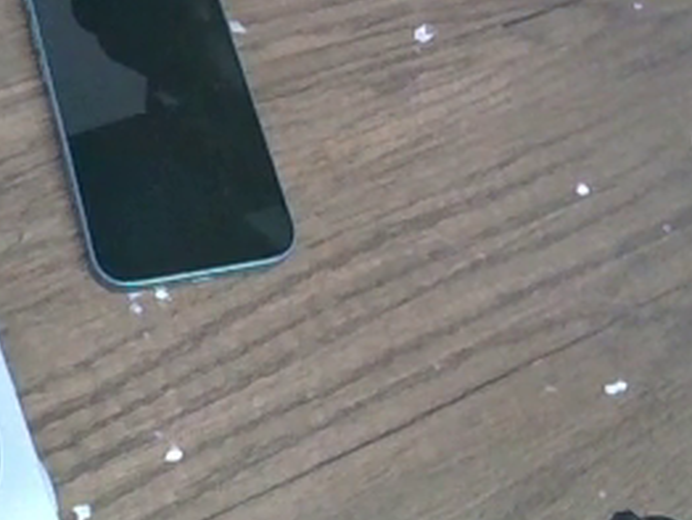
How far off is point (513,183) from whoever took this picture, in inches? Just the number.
15.9
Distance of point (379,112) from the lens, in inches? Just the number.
15.6
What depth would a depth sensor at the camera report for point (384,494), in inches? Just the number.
13.1
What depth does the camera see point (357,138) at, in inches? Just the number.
15.2
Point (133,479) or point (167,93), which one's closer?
point (133,479)
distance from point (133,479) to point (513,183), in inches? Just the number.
7.3
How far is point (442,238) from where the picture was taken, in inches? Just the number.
15.0
